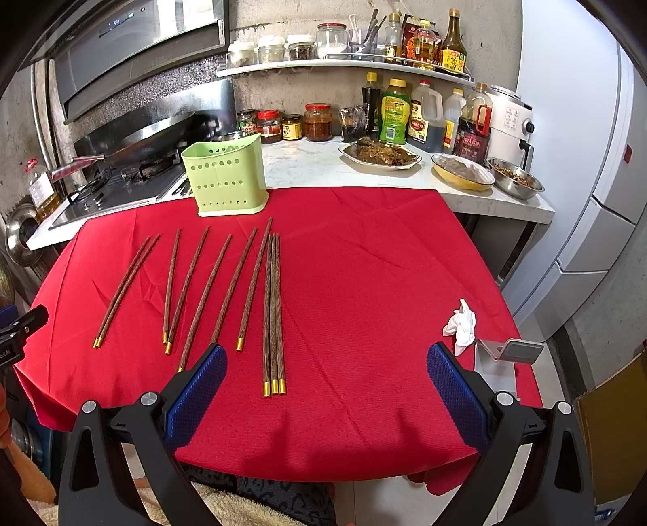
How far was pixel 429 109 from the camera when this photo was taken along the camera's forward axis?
63.7 centimetres

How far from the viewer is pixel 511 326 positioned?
273mm

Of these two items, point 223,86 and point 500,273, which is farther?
point 500,273

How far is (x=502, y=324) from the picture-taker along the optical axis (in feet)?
0.91

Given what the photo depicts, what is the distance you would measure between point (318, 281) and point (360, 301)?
63 mm

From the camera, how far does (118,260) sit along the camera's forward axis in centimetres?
36.4

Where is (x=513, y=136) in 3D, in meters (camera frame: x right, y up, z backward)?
(0.615, 0.459, -0.545)

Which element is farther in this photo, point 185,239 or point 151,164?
point 151,164

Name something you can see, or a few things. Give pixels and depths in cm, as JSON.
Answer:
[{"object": "bench", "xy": [364, 170], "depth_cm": 58.3}]

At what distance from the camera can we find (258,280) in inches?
13.14

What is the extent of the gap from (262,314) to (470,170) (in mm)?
628

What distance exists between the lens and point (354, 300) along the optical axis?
311 millimetres

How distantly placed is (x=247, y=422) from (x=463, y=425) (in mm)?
211

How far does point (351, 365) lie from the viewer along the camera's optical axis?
0.831 ft

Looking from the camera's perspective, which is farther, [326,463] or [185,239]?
[185,239]

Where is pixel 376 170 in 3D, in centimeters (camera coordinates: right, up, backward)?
(12.6, 26.4, -57.8)

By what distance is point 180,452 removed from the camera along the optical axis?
175 mm

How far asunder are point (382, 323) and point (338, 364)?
7.4cm
